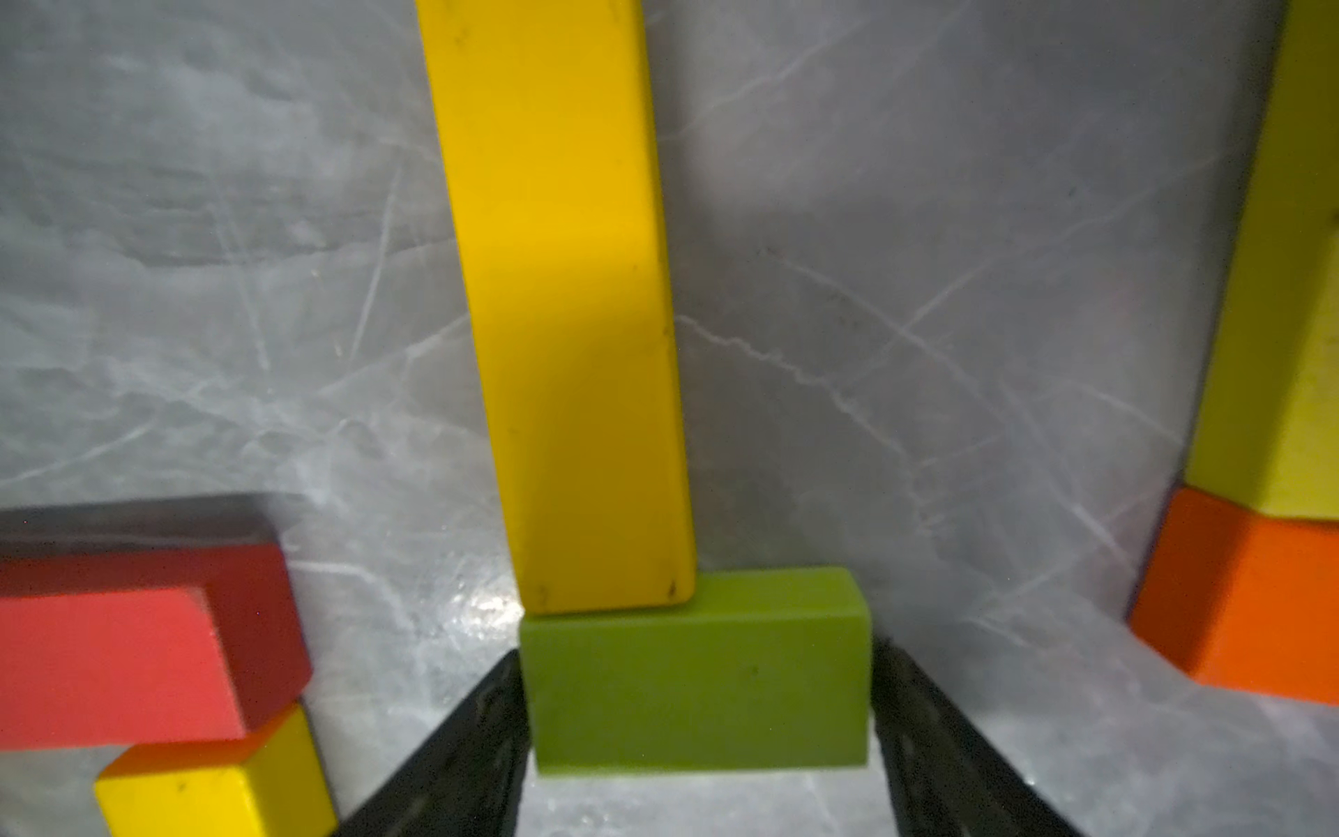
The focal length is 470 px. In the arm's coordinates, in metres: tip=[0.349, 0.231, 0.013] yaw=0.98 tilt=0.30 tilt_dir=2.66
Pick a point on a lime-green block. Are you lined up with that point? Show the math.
Lime-green block: at (695, 674)
Going straight down, the gripper lands at: (686, 679)
Offset right in the picture ≈ 0.002 m
Offset up in the picture ≈ 0.011 m
Picture right, in the arm's axes = (cos(yaw), sin(yaw)) = (cos(0.98), sin(0.98)) = (0.557, 0.830)
Picture up, in the arm's axes = (-sin(yaw), cos(yaw)) = (-0.830, 0.557)
Move = offset right × picture right + offset up × picture up = 0.002 × (0.557, 0.830) + 0.011 × (-0.830, 0.557) = (-0.008, 0.008) m
Target = tip + move = (0.349, 0.231) + (-0.008, 0.008) = (0.341, 0.239) m
Length of the move = √((-0.008)² + 0.008²) = 0.011 m
Lined up (within 0.02 m)? 0.011 < 0.02, so yes
